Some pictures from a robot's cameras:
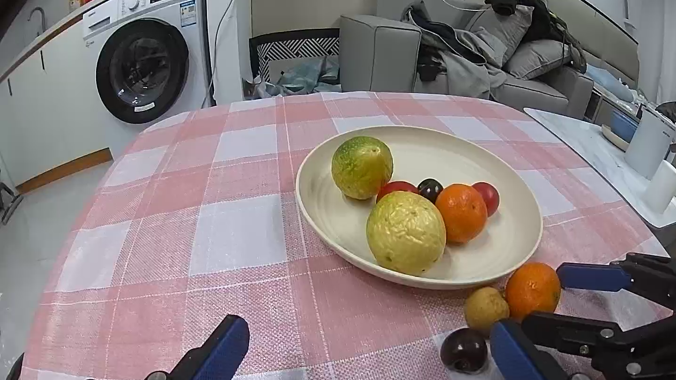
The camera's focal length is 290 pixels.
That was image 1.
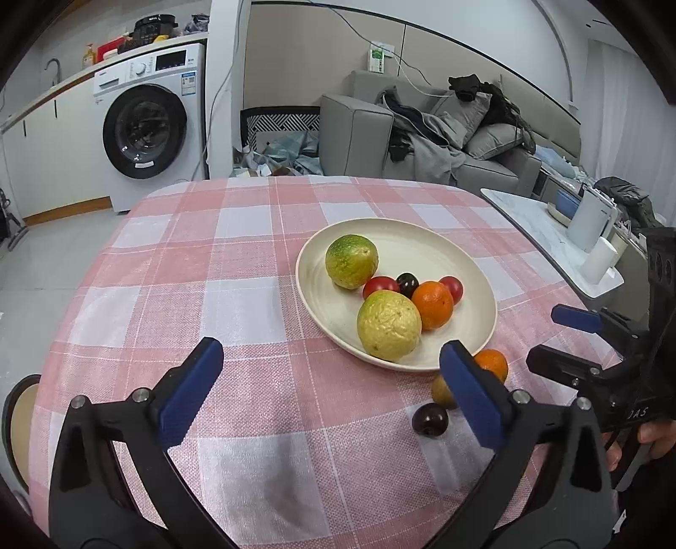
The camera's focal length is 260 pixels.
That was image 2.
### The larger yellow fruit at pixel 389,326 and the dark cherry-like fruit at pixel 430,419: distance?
Around 7.1 centimeters

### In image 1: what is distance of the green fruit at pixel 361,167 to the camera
Around 19.9 centimeters

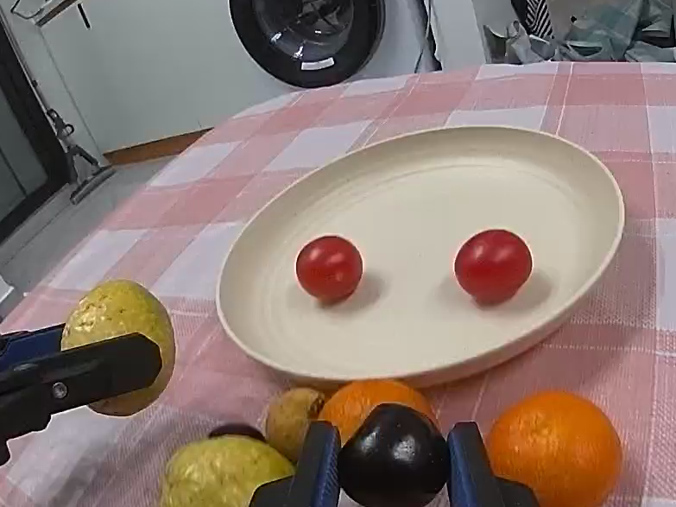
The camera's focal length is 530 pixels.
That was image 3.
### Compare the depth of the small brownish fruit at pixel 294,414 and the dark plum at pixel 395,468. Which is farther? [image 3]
The small brownish fruit

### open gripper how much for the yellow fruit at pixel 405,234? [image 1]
Around 4.7 centimeters

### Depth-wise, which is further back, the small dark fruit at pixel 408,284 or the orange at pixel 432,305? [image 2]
The small dark fruit

